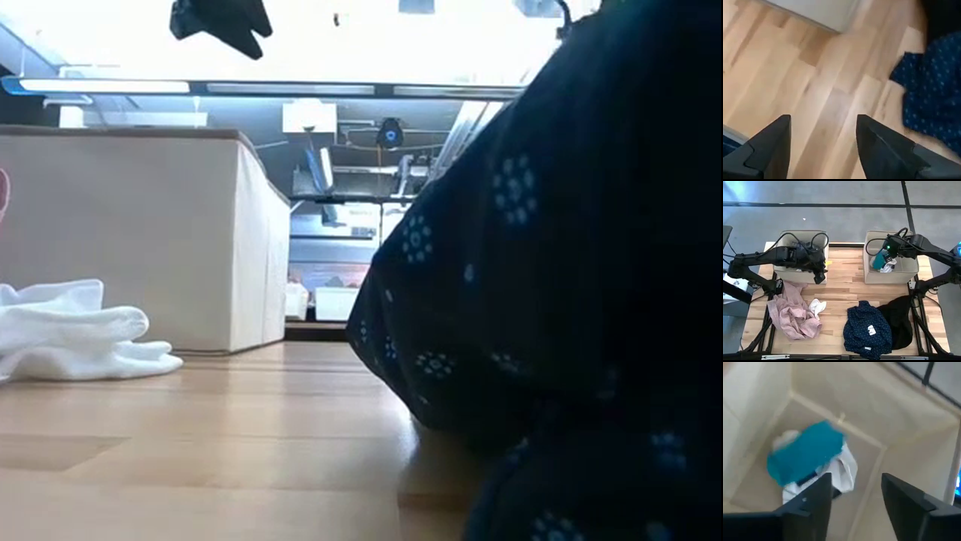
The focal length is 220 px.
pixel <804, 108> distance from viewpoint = 15.3 in.
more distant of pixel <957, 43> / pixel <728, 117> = Pixel <957, 43>.
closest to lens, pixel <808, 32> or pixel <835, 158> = Pixel <835, 158>.
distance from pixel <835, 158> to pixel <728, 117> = 7.6 in.
